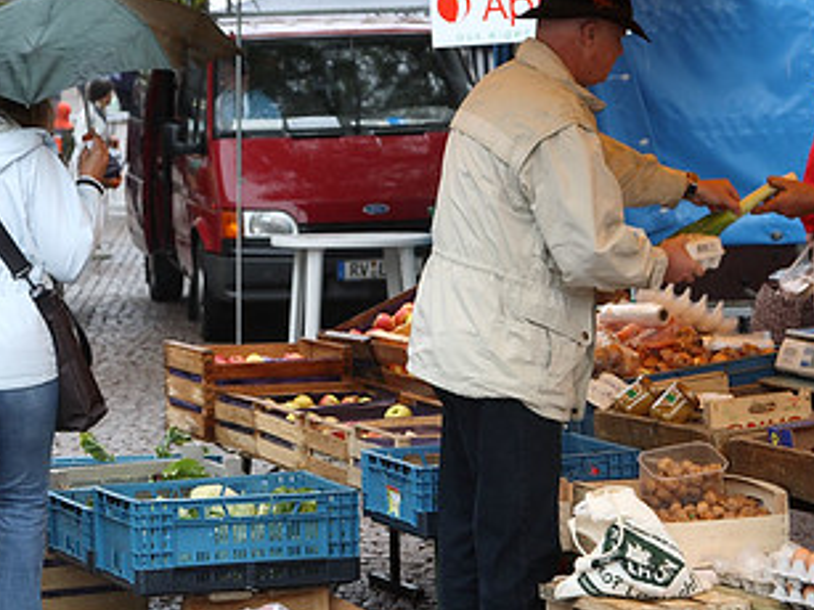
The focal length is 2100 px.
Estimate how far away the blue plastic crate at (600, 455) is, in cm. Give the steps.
Endpoints: (562, 454), (639, 454)
Physical size ≈ 23.5 cm
Apparent size = 639 - 562 = 77 px
Depth = focal length · physical size / apparent size = 2100 · 23.5 / 77 = 640.9 cm
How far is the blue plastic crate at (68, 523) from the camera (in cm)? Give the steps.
Endpoints: (85, 487), (85, 569)
Physical size ≈ 26.7 cm
Apparent size = 569 - 487 = 82 px
Depth = focal length · physical size / apparent size = 2100 · 26.7 / 82 = 683.8 cm
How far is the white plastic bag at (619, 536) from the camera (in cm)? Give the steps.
Endpoints: (554, 585), (705, 586)
Physical size ≈ 37.7 cm
Apparent size = √((705 - 554)² + (586 - 585)²) = 151 px
Depth = focal length · physical size / apparent size = 2100 · 37.7 / 151 = 524.3 cm
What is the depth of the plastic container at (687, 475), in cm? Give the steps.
Endpoints: (638, 474), (725, 474)
Physical size ≈ 23.8 cm
Apparent size = 725 - 638 = 87 px
Depth = focal length · physical size / apparent size = 2100 · 23.8 / 87 = 574.5 cm
